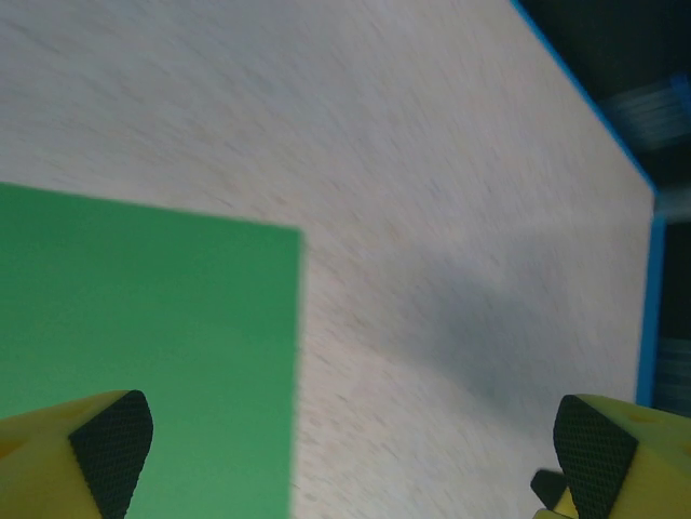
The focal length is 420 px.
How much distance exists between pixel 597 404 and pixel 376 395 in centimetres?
25.0

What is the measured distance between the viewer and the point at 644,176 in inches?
26.98

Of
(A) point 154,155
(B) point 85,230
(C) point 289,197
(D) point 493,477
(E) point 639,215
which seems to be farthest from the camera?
(E) point 639,215

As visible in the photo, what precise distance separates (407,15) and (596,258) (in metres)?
0.406

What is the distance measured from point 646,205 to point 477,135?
1.492ft

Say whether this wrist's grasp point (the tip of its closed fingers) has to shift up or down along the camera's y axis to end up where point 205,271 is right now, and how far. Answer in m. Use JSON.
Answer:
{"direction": "up", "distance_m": 0.027}

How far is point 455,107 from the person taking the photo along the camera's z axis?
391mm

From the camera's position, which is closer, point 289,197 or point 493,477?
point 289,197

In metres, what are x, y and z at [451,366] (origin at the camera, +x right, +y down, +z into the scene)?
(0.094, 0.094, 0.371)

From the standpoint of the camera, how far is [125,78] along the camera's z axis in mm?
223

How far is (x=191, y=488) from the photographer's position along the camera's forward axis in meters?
0.233

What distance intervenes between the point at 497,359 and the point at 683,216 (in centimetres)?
55.7

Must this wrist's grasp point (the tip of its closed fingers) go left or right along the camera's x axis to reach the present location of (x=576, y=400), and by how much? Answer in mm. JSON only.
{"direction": "right", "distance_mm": 45}

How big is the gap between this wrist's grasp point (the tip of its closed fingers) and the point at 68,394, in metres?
0.175

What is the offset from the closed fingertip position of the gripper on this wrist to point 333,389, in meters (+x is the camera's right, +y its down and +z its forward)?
(-0.010, 0.057, 0.201)

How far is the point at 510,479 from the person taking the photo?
0.416 m

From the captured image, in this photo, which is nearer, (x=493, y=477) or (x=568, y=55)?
(x=493, y=477)

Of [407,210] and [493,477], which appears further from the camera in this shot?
[493,477]

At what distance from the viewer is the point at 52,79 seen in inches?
8.00

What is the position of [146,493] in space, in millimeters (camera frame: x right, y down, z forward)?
(-105, 123, 219)

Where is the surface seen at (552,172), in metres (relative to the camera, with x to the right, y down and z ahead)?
(0.246, -0.103, 0.496)

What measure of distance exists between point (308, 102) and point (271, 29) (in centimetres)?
5.1

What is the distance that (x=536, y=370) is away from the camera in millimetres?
454

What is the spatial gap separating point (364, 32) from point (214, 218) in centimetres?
19.6

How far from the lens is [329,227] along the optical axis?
0.980 ft

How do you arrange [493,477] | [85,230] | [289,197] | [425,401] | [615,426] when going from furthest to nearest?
[493,477], [425,401], [289,197], [85,230], [615,426]

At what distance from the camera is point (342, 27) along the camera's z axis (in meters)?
0.314
